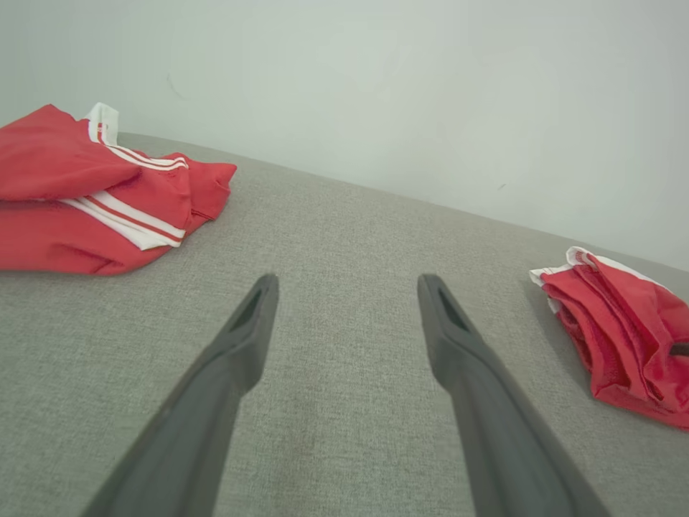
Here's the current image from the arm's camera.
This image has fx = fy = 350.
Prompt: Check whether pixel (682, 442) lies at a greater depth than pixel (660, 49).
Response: No

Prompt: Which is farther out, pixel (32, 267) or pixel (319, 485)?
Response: Pixel (32, 267)

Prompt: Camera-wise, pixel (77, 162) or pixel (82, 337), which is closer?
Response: Pixel (82, 337)

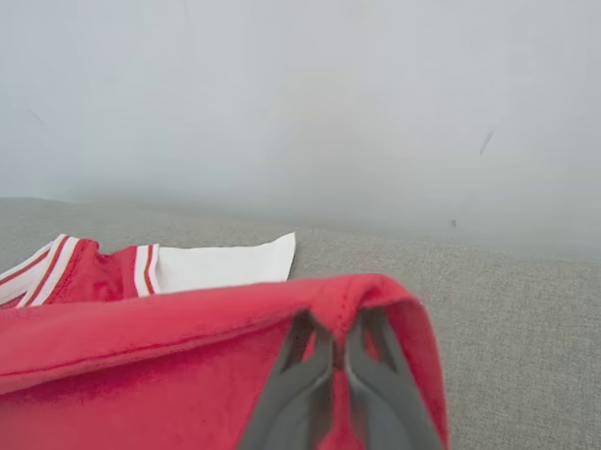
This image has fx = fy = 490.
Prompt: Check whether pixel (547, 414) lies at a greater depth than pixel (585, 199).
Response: No

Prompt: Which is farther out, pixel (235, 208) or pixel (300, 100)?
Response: Pixel (235, 208)

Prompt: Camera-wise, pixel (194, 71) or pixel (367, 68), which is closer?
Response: Pixel (367, 68)

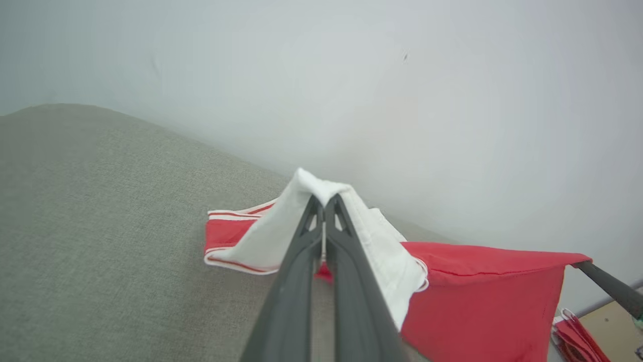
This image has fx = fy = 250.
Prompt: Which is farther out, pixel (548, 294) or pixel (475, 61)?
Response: Pixel (475, 61)

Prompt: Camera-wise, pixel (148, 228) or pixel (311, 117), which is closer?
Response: Pixel (148, 228)

